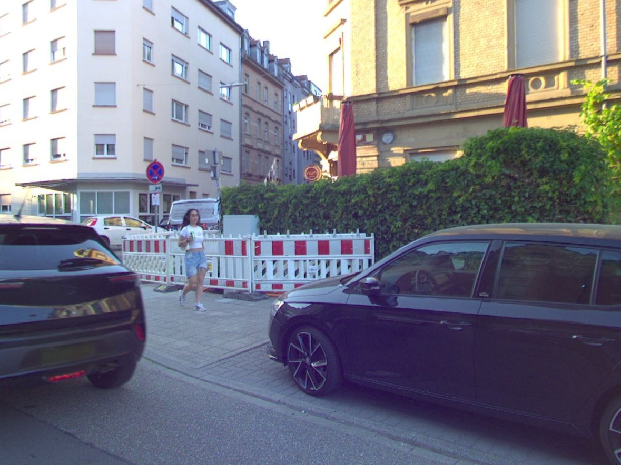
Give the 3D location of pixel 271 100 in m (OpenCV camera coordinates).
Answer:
(-3.87, -12.66, 50.90)

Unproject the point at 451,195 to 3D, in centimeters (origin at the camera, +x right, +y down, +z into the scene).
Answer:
(215, -57, 838)

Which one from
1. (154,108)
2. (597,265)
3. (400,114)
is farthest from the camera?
(154,108)

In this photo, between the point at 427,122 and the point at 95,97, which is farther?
the point at 95,97

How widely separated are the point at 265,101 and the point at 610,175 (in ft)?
146

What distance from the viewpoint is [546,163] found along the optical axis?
755cm

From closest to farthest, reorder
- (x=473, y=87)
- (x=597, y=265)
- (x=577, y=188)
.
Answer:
1. (x=597, y=265)
2. (x=577, y=188)
3. (x=473, y=87)

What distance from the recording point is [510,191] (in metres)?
7.96

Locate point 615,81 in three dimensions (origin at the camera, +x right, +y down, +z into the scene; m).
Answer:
(7.31, -3.56, 13.28)

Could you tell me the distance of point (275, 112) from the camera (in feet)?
169

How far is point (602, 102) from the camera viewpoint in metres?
13.4

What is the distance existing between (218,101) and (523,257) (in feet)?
122

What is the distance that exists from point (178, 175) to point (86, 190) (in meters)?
6.72

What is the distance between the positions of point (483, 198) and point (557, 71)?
7768 millimetres

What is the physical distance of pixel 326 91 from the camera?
62.5 feet

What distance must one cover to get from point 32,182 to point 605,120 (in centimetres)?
2887

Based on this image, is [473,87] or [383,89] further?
[383,89]

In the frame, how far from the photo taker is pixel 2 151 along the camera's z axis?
32432mm

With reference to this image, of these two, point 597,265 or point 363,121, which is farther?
point 363,121

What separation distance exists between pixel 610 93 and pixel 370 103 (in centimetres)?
654

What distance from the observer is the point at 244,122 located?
44053 mm

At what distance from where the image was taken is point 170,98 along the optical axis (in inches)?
1250

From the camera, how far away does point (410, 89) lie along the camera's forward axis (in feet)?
52.6
